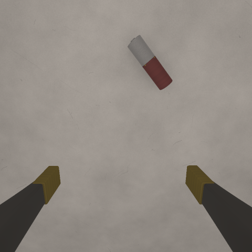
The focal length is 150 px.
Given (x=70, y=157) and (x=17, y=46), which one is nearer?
(x=17, y=46)

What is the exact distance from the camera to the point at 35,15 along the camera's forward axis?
13.4 centimetres

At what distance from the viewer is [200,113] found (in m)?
0.164

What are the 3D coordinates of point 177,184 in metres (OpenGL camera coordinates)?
(0.064, -0.073, -0.192)

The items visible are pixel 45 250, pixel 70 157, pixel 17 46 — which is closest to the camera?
pixel 17 46

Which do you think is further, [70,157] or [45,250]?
[45,250]

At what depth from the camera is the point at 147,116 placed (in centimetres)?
16.5

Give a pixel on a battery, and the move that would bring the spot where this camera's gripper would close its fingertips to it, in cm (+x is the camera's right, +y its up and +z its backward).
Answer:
(149,62), offset (2.3, 9.1, -2.5)

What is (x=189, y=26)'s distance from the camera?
0.456ft

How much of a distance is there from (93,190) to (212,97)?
17.6 cm

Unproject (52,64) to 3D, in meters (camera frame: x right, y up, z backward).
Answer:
(-0.072, 0.060, -0.147)

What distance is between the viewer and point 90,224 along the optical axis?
0.212 meters

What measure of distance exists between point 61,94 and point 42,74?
26 mm

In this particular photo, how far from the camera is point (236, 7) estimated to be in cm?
13.5

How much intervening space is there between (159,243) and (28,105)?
10.04 inches

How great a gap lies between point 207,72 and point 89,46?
0.117 meters

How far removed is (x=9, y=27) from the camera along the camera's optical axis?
13.7cm

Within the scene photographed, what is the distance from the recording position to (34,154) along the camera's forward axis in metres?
0.178
